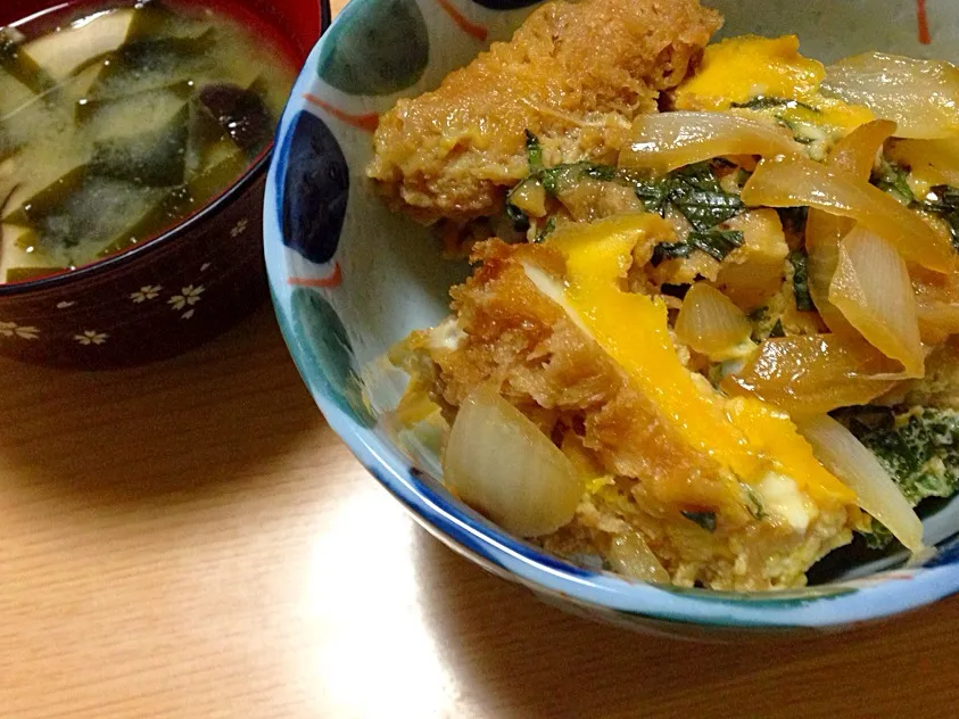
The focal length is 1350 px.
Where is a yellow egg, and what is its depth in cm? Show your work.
Position in the image: (660, 363)
Edge pixels: (555, 233), (831, 502)
Size in pixels = √((831 - 555)² + (502 - 233)²) = 385 px
True size ≈ 6.0 cm
Distance from the camera = focal length × true size / size in pixels = 1350 × 6.0 / 385 = 21.0 cm
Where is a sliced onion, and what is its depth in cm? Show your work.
Position in the image: (849, 205)
Edge pixels: (758, 168), (953, 253)
Size in pixels = √((953 - 758)² + (253 - 168)²) = 213 px
True size ≈ 3.4 cm
Distance from the camera = focal length × true size / size in pixels = 1350 × 3.4 / 213 = 21.5 cm
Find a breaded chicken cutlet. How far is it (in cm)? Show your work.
Position in the image: (538, 97)
Edge pixels: (381, 189), (705, 8)
Size in pixels = √((705 - 381)² + (189 - 8)²) = 371 px
True size ≈ 6.6 cm
Distance from the camera = focal length × true size / size in pixels = 1350 × 6.6 / 371 = 24.0 cm
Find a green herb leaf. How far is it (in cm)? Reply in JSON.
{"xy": [923, 451], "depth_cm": 22.3}
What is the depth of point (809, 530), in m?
0.20
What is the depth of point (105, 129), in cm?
28.8
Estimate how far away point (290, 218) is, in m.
0.22
